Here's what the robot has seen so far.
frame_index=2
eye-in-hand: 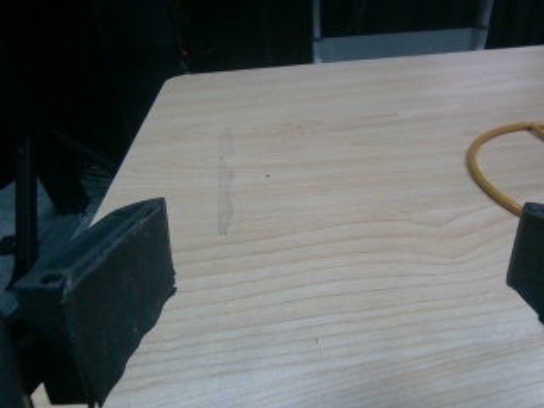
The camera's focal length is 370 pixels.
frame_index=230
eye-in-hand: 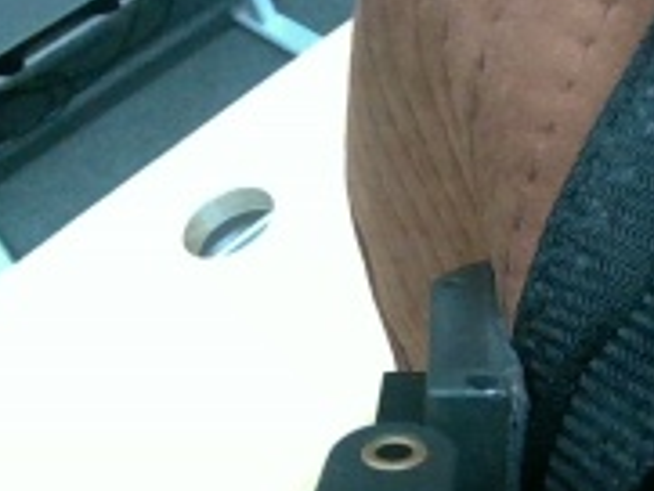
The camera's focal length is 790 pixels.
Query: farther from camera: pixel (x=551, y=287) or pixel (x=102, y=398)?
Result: Pixel (x=102, y=398).
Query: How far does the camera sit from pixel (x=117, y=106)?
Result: Around 181.9 cm.
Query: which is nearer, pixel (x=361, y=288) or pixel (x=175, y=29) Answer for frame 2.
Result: Pixel (x=361, y=288).
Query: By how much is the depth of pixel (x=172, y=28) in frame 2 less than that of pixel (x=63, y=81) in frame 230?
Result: 71.6 cm.
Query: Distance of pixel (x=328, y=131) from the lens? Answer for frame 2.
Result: Around 31.6 cm.
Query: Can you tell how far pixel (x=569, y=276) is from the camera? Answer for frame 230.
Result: Around 8.0 cm.
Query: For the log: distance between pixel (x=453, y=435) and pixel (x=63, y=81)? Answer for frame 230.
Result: Around 203.6 cm.
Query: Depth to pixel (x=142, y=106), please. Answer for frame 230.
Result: Around 178.5 cm.
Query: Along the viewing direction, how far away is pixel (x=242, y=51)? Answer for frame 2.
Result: Around 158.6 cm.
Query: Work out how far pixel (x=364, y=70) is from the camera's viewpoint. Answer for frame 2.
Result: Around 45.3 cm.
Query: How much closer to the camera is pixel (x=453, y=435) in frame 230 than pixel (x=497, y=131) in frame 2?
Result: 20.3 cm.
